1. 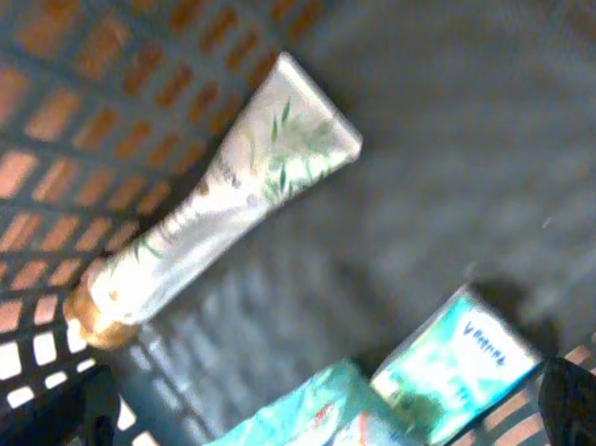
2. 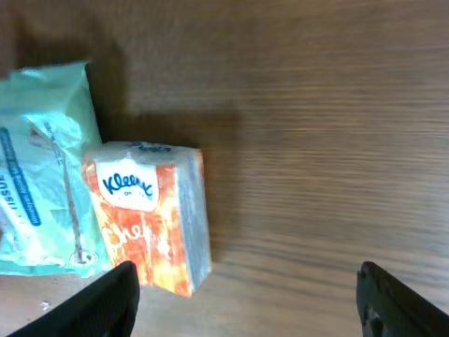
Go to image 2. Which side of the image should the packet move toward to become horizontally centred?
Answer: right
